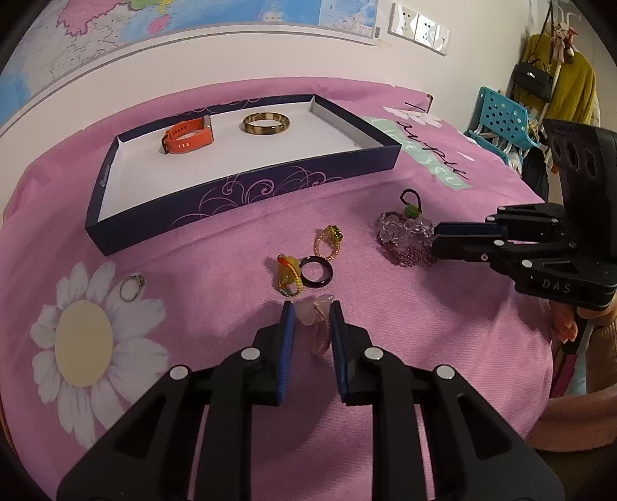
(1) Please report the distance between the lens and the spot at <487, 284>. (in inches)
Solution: The depth is 6 inches.
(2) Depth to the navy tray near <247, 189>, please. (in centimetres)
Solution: I'd say 17 centimetres.
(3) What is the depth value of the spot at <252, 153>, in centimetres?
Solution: Somewhere near 23 centimetres.
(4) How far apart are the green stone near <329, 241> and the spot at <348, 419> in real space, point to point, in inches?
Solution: Looks like 5 inches.
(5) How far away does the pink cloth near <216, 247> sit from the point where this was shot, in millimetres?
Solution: The camera is 152 millimetres from the pink cloth near <216, 247>.
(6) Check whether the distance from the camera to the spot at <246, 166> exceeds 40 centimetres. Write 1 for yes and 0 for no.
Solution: 0
